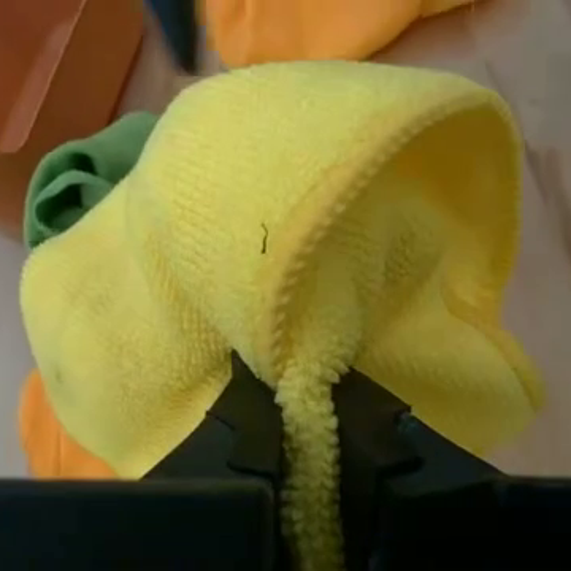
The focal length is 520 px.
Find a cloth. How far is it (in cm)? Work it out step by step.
Location: (83, 167)
Endpoints: (24, 226), (138, 113)
Apparent size = sqrt((138 - 24)**2 + (226 - 113)**2) = 161 px
Real size ~ 11.4 cm
Depth = focal length * real size / apparent size = 520 * 11.4 / 161 = 36.8 cm
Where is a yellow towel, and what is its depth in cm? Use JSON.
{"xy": [298, 238], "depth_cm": 8.1}
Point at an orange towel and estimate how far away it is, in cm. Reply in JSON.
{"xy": [62, 460], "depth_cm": 33.8}
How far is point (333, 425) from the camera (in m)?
0.076
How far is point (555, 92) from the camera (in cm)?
27.0
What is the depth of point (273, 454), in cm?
6.4
